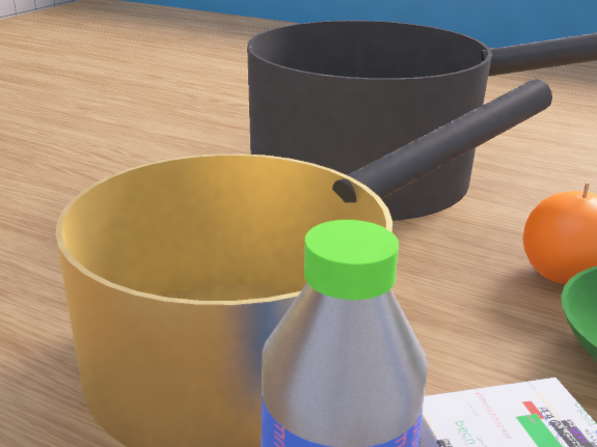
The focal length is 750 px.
How far is the pot at column 402, row 107 from where the picture was taken? Report lengths in inches. No need to be exact.
Answer: 22 in.
Along the camera's optical axis, how much farther is point column 441, row 61 than the bottle at column 344, row 366? Report lengths in inches. No need to be exact.
Answer: 18 in.
Give me the range from the camera to point column 273, row 279. Report lengths in inches. No need to be exact.
Answer: 19 in.
